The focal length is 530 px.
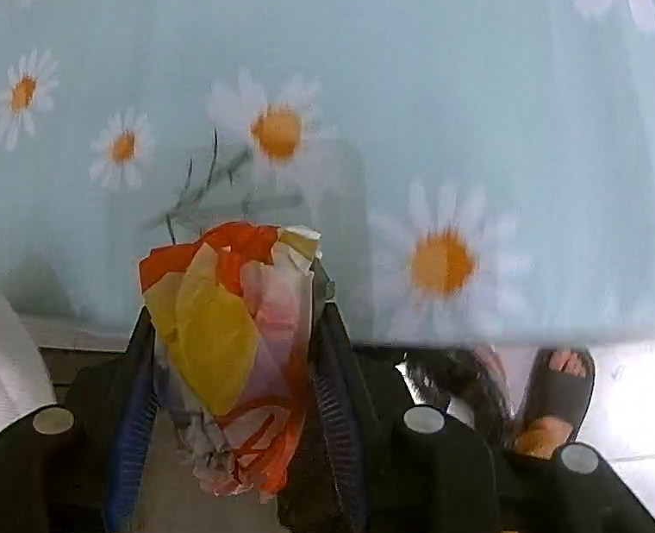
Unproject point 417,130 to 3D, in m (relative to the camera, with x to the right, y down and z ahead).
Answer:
(0.030, -0.043, 0.166)

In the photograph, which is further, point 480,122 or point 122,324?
point 122,324

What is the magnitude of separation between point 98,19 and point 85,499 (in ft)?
0.826

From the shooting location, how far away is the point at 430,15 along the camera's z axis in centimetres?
16.9

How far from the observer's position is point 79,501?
64 millimetres

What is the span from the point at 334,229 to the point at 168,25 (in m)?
0.129

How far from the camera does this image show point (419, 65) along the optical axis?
16.9 centimetres

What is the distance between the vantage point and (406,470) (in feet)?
0.253

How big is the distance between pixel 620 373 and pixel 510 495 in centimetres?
97.3

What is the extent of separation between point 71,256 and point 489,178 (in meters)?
0.175

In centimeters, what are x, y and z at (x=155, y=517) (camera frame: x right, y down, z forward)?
(-38.8, 62.6, 114.4)

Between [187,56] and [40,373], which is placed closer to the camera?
[40,373]

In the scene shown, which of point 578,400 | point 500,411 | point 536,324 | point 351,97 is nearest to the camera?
point 536,324

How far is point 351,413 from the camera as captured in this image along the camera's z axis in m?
0.084

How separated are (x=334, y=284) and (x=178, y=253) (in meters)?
0.067

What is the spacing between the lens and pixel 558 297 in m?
0.144

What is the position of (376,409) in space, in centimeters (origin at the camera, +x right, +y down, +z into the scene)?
(0.9, 2.4, 8.6)

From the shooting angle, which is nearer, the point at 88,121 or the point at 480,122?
the point at 480,122

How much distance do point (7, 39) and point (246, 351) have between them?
30.0 cm

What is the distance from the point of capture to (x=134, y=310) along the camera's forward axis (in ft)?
0.649

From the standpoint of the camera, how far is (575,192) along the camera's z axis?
0.476 ft

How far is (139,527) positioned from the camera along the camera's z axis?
1.157 metres

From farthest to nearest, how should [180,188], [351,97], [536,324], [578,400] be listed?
[578,400], [180,188], [351,97], [536,324]
